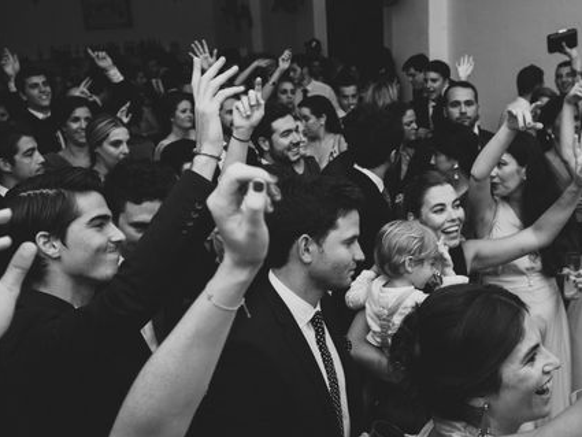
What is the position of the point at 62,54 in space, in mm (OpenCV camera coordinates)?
(-4242, -3050, 13639)

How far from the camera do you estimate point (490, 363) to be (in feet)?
4.57

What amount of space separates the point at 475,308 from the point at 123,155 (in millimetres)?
2887

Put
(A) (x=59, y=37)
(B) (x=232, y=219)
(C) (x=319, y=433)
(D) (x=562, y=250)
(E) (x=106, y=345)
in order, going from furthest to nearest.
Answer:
1. (A) (x=59, y=37)
2. (D) (x=562, y=250)
3. (C) (x=319, y=433)
4. (E) (x=106, y=345)
5. (B) (x=232, y=219)

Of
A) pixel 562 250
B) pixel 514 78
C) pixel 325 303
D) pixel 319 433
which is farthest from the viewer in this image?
pixel 514 78

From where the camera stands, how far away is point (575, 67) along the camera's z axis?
12.9 feet

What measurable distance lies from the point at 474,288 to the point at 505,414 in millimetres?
263

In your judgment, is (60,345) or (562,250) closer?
(60,345)

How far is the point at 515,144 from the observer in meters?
3.31

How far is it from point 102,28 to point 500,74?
10.6 m

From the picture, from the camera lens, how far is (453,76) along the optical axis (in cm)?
783

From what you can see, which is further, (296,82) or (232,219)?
(296,82)

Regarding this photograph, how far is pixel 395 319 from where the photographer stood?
87.9 inches

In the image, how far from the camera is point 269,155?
4188 mm

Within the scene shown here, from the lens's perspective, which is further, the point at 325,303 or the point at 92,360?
the point at 325,303

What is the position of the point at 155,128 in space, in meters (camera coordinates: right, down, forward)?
(-1.29, -0.86, 6.95)

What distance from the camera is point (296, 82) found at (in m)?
7.37

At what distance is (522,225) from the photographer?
3.24 m

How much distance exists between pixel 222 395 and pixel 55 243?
1.80ft

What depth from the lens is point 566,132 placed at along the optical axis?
349 cm

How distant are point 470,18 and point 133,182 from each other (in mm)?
5742

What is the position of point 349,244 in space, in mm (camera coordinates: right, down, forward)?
(167, 74, 2020)

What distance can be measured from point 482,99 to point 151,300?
6.56 metres
